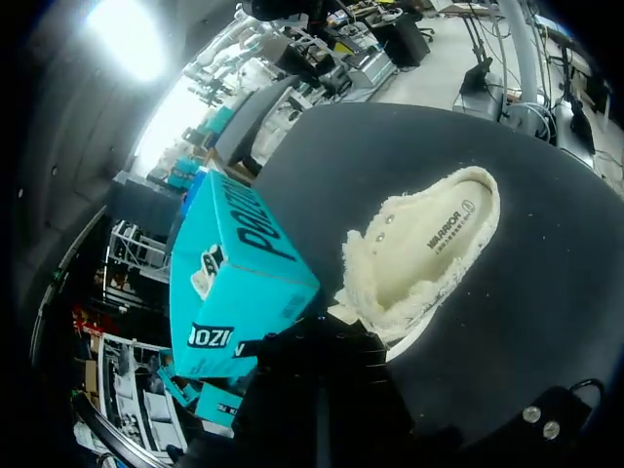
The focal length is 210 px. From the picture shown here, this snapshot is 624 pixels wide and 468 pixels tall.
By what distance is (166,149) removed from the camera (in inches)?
105.14

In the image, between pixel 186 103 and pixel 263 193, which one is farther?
pixel 186 103

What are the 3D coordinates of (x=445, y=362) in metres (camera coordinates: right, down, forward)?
(0.137, 0.133, 0.164)

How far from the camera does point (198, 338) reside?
223mm

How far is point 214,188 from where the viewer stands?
0.36 m

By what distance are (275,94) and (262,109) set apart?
12.7 centimetres

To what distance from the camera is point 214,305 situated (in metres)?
0.21

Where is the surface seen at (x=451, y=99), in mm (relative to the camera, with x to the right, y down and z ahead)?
(935, -986, 965)

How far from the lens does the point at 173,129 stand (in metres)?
2.54

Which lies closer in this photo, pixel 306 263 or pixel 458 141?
pixel 458 141

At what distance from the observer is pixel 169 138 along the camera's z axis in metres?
2.60

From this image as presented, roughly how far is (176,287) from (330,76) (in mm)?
2220

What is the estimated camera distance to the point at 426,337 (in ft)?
0.62

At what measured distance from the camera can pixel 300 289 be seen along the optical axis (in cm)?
28.1

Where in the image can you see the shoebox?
[235, 284]

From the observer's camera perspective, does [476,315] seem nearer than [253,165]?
Yes

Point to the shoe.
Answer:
(429, 249)

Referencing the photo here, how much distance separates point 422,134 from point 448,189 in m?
0.16

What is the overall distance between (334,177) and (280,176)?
195mm
